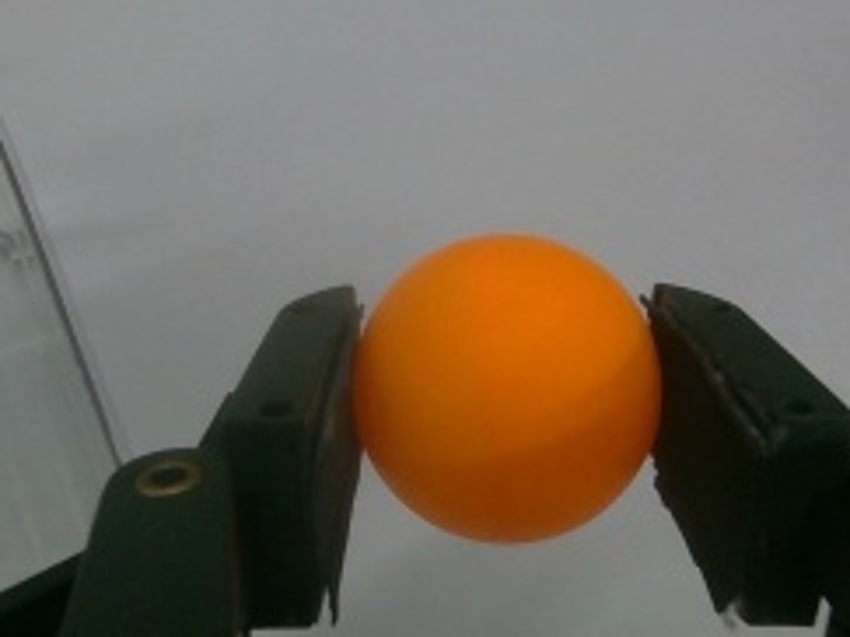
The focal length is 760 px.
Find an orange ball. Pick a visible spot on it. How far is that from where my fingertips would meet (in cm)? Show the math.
Where the fingertips would meet: at (495, 351), depth ≈ 11.4 cm
Orange ball: at (505, 365), depth ≈ 7.5 cm
Ahead = object depth − fingertip depth = 7.5 − 11.4 = -3.9 cm
Right of the fingertips ≈ -0.2 cm
Down from the fingertips ≈ -0.1 cm
Total distance = √(ahead² + right² + down²) = √((-3.9)² + (-0.2)² + (-0.1)²) = 3.9 cm
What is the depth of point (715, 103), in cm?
32.4
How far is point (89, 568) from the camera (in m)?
0.058
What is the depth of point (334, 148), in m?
0.261
